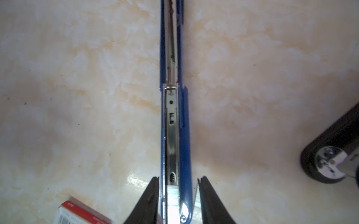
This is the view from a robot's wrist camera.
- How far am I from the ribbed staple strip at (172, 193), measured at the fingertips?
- About 1.3 inches.
